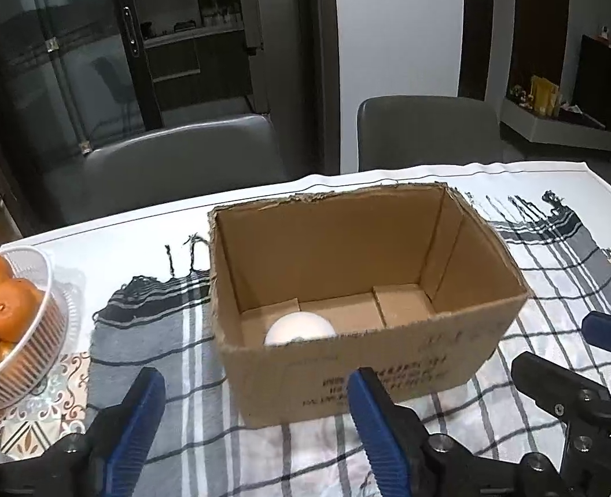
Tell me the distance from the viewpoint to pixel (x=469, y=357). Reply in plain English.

Estimated at 0.270 m.

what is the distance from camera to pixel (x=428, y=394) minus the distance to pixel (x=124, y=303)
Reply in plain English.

Estimated -0.088 m.

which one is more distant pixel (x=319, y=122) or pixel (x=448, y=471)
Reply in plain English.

I think pixel (x=319, y=122).

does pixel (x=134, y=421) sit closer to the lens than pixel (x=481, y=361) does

yes

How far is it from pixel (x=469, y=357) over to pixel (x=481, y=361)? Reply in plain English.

Roughly 0.031 m.

